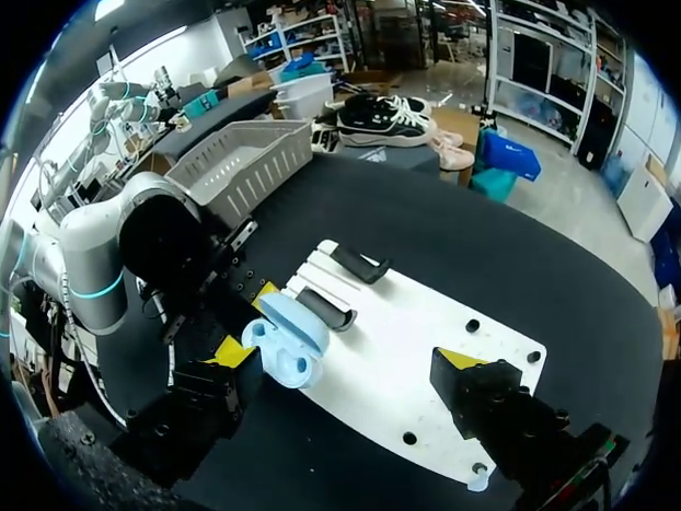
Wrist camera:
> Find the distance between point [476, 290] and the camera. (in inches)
9 inches
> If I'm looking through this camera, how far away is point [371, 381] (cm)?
19 centimetres
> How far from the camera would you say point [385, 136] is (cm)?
59 centimetres
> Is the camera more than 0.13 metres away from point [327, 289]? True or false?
true
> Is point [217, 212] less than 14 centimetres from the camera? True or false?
false
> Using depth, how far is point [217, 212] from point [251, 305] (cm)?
24 centimetres
